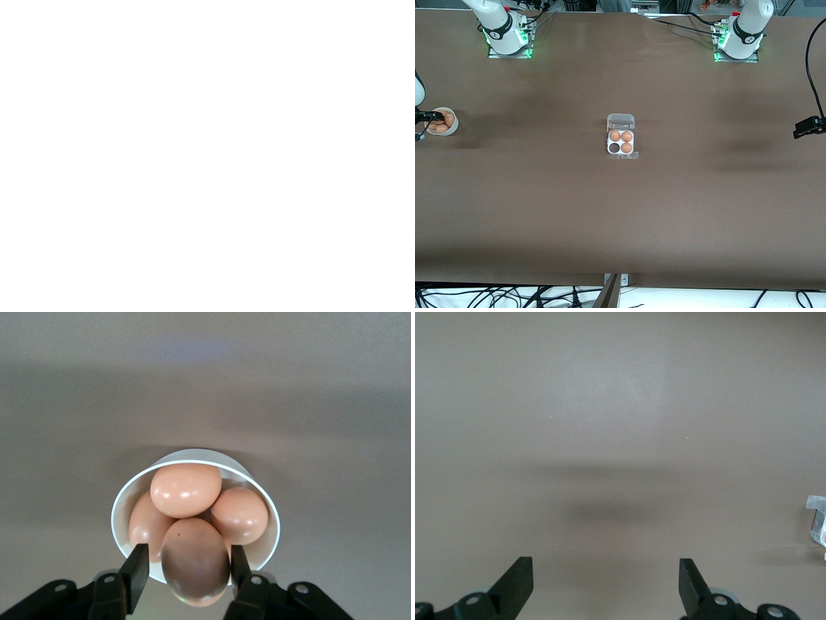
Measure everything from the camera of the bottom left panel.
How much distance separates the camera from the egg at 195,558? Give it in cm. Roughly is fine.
The depth is 14 centimeters.
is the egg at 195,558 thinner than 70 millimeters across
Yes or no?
Yes
